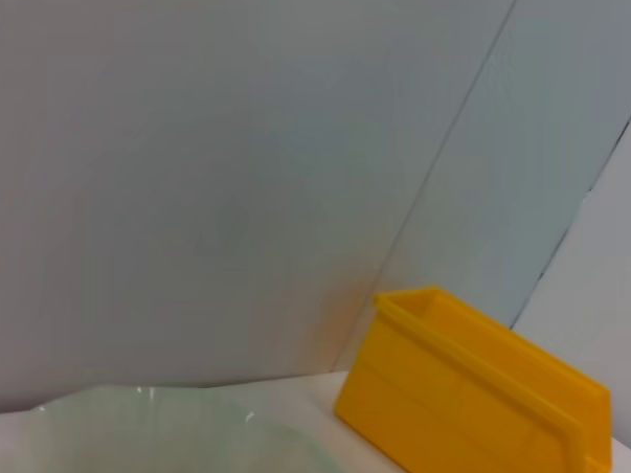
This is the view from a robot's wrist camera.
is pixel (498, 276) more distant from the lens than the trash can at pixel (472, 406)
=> Yes
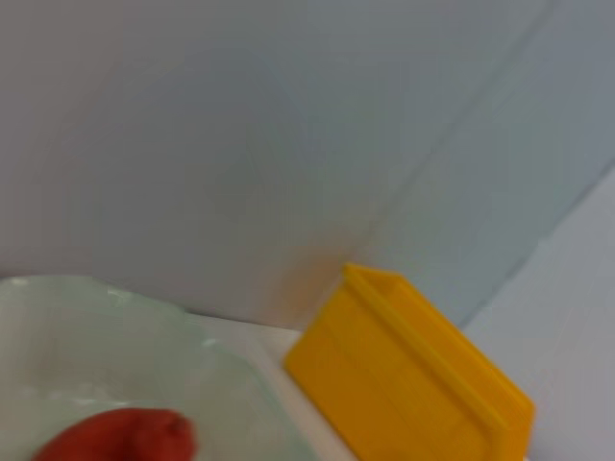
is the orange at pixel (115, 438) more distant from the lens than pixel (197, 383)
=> No
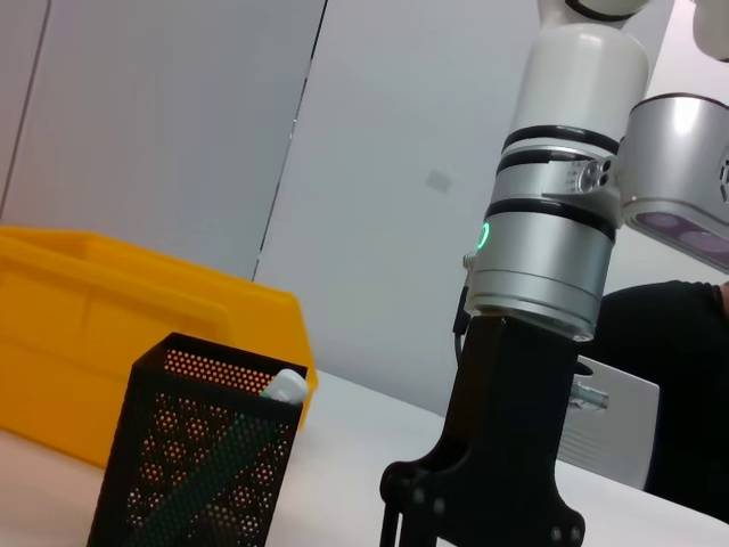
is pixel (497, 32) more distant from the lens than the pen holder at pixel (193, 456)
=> Yes
